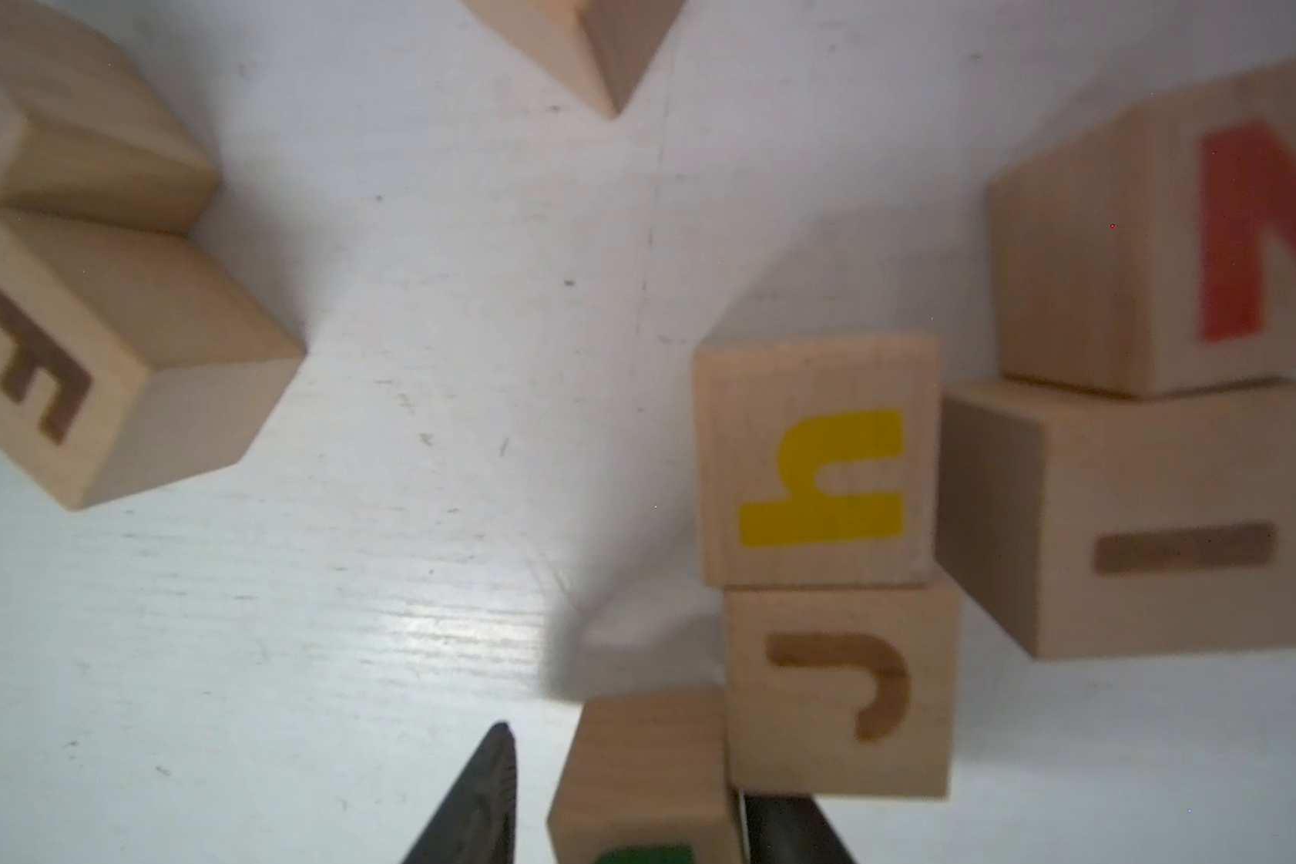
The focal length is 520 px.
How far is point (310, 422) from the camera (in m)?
0.105
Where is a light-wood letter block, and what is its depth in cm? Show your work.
Position in the image: (643, 817)
Edges: (548, 821), (737, 805)
Apparent span = sqrt((737 - 548)^2 + (821 - 805)^2) = 190 px
Real span ≈ 2.8 cm
Depth = focal length * real span / apparent span = 520 * 2.8 / 190 = 7.7 cm
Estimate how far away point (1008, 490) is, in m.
0.067
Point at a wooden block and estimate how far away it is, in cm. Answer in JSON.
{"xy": [1177, 236], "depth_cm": 5.4}
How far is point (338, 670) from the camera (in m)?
0.117
